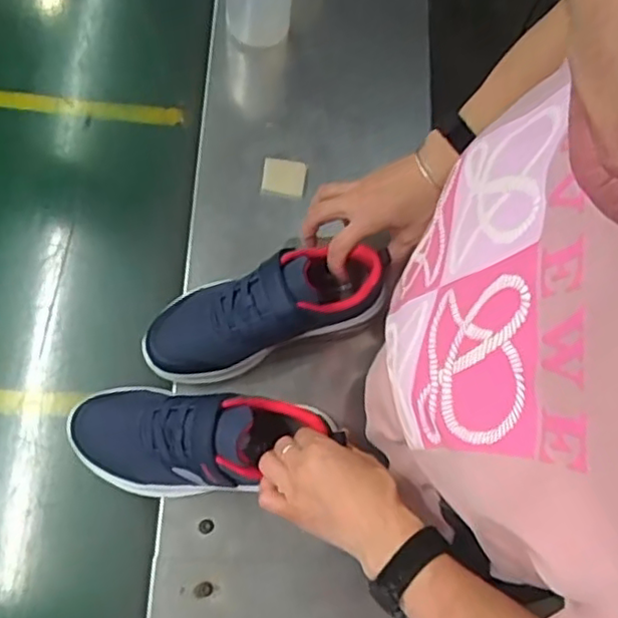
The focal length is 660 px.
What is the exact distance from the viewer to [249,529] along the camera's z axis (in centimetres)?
62.7

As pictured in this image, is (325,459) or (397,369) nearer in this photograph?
(397,369)

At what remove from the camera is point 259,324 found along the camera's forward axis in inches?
23.90

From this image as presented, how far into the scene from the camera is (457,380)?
343mm

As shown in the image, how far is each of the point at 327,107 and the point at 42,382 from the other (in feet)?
1.485

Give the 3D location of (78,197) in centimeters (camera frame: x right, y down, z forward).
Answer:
(-26.7, -13.0, 76.8)

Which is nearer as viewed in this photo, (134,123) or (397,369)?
(397,369)

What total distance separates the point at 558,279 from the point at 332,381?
58.1 centimetres

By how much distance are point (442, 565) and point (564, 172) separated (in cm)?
27.6

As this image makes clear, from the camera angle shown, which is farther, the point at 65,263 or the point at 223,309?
the point at 65,263

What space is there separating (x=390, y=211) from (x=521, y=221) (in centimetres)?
28.6

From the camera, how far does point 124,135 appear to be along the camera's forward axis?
79.1 centimetres

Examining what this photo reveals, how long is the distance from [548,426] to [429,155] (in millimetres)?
399

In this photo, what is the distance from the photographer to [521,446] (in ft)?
0.954

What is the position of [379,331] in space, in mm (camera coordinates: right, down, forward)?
(80, 25, 747)

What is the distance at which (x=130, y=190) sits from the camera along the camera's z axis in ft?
2.567

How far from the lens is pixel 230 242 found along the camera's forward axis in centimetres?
72.1

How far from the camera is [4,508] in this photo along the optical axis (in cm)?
65.0

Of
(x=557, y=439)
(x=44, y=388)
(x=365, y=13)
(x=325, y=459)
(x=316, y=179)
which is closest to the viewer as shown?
(x=557, y=439)

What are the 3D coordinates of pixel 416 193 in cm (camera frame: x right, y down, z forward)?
(9.9, -10.6, 60.7)

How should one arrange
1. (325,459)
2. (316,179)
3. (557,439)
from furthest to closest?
(316,179) > (325,459) > (557,439)

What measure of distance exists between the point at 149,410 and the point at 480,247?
0.347 metres

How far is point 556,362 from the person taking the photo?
0.919 feet
